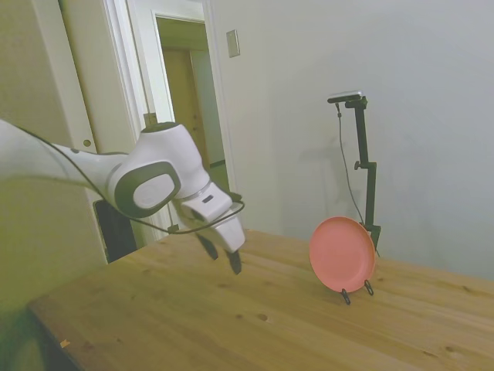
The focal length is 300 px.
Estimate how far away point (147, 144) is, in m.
0.502
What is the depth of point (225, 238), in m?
0.554
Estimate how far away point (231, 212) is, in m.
0.564
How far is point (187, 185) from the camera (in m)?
0.550
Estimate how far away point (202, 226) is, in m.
0.617
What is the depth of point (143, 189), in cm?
48.0
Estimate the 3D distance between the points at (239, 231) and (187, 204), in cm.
11.0
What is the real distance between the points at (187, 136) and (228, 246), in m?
0.216
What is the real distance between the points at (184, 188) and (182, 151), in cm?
7.0
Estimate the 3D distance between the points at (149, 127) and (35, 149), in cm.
17.0
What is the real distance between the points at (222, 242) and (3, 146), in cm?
36.4
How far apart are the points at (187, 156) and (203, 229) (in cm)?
16.8
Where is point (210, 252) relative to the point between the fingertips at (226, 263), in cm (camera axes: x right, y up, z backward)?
-3.9, 2.2, -1.4
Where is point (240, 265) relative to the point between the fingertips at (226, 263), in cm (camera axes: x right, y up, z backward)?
3.3, 0.5, 3.9
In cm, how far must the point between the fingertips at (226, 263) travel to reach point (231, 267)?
5.3
